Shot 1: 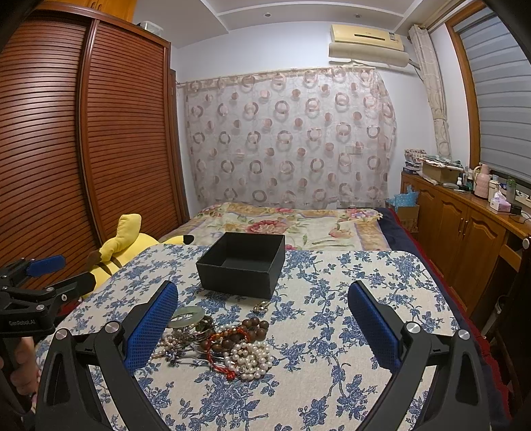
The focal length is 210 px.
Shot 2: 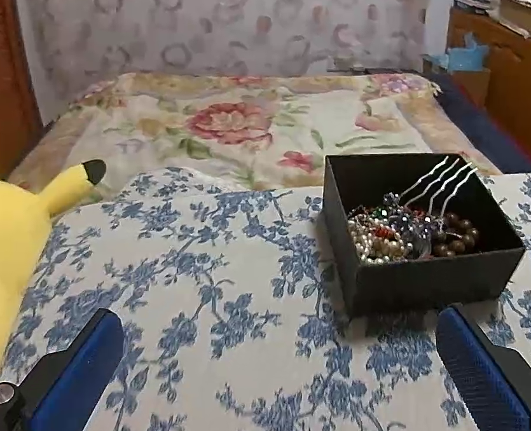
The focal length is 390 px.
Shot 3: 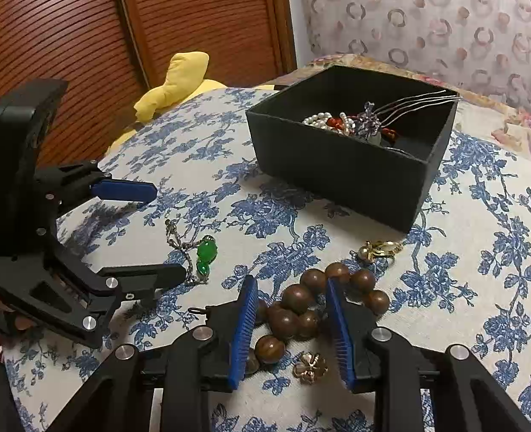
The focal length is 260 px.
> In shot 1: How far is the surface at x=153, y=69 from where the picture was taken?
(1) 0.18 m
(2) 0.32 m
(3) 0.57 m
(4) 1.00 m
4
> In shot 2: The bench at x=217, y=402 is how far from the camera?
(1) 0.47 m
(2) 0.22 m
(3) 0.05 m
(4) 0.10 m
2
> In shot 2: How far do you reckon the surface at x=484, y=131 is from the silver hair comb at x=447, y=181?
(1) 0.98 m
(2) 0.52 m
1
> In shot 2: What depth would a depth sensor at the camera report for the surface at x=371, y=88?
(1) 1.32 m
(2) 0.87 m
1
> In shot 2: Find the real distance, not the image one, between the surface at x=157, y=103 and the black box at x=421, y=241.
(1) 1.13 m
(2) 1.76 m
1
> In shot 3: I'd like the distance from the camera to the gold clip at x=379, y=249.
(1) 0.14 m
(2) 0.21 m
1
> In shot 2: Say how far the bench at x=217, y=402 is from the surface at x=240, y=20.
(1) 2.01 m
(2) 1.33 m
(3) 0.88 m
1
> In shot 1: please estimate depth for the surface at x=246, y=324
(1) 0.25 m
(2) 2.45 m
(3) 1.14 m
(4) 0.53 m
1
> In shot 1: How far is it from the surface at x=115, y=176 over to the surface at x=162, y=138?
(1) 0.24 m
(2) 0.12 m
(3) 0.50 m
3
